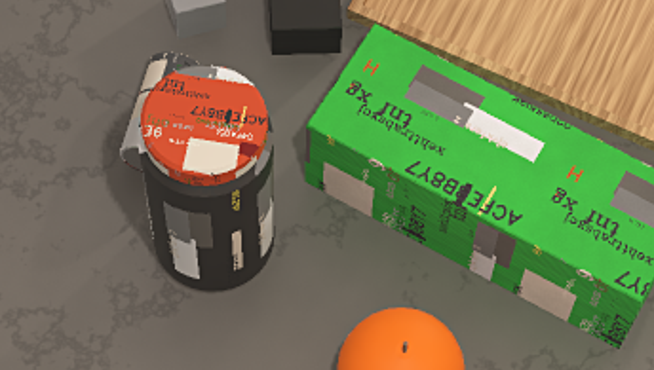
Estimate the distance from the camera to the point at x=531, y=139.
Its depth is about 94.8 cm.

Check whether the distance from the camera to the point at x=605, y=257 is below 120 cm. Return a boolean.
true

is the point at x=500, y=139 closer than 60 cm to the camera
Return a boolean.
false

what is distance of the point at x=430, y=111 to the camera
Maybe 95.4 cm.

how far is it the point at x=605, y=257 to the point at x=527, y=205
Just about 4.9 cm.

